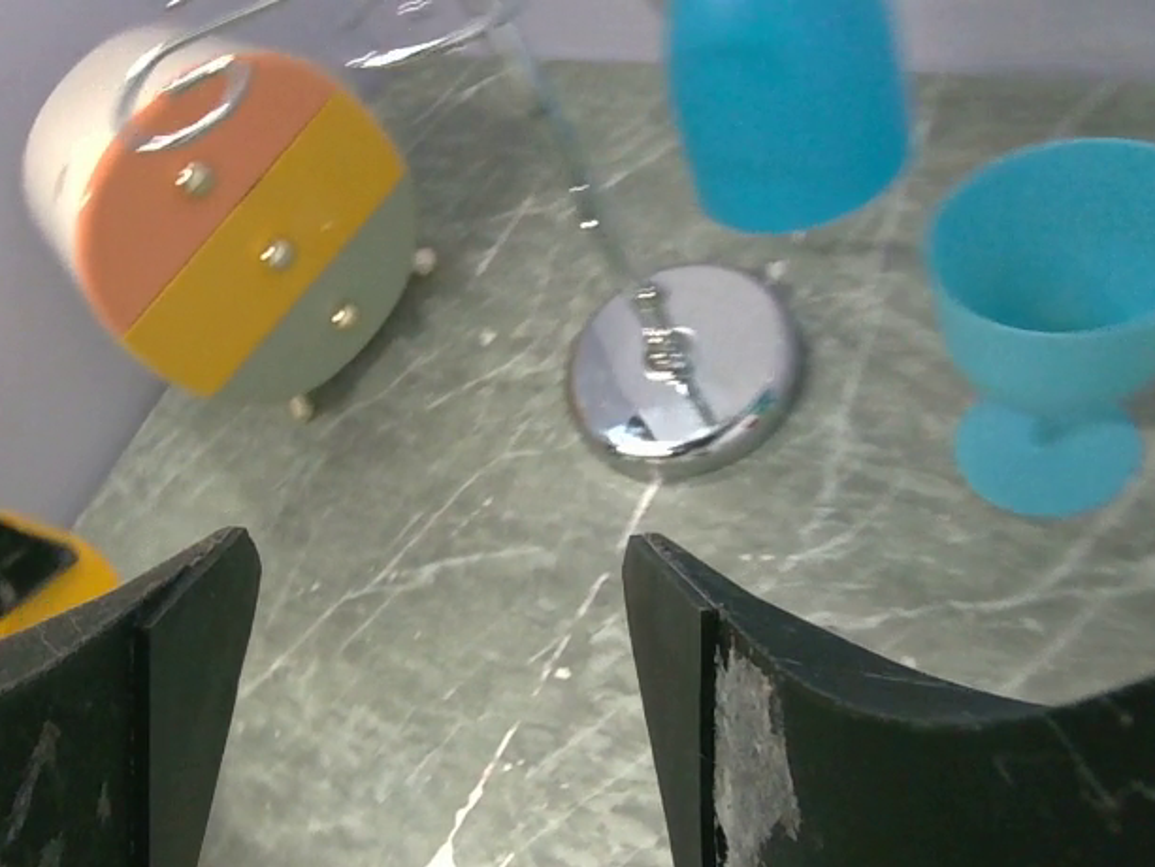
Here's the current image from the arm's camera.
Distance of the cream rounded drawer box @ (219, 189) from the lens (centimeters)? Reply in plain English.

Along the camera's viewing axis, the cream rounded drawer box @ (219, 189) is 51.6 centimeters out.

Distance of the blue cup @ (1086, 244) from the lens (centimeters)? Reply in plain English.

Along the camera's viewing axis, the blue cup @ (1086, 244) is 31.0 centimeters out.

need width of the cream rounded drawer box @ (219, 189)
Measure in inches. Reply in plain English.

For the cream rounded drawer box @ (219, 189), the width is 10.9 inches.

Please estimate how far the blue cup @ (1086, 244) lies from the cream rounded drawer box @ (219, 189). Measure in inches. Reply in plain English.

A string stretched from the blue cup @ (1086, 244) to the cream rounded drawer box @ (219, 189) would measure 17.9 inches.

